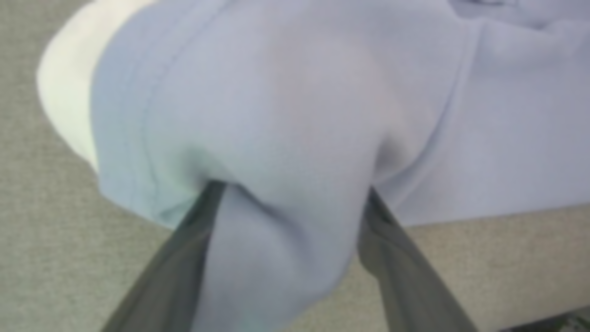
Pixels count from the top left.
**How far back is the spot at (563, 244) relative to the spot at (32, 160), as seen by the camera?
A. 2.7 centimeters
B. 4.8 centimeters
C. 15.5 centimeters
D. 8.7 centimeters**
B.

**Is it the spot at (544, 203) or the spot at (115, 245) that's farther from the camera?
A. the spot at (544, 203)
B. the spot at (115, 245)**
A.

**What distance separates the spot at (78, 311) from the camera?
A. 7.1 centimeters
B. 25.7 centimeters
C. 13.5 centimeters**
C.

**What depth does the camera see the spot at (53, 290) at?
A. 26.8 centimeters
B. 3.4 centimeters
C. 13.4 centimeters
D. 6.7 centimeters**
C.

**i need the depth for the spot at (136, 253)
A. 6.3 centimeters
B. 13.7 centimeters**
B.

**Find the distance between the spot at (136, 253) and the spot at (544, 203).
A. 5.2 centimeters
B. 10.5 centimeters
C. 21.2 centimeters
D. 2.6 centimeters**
C.

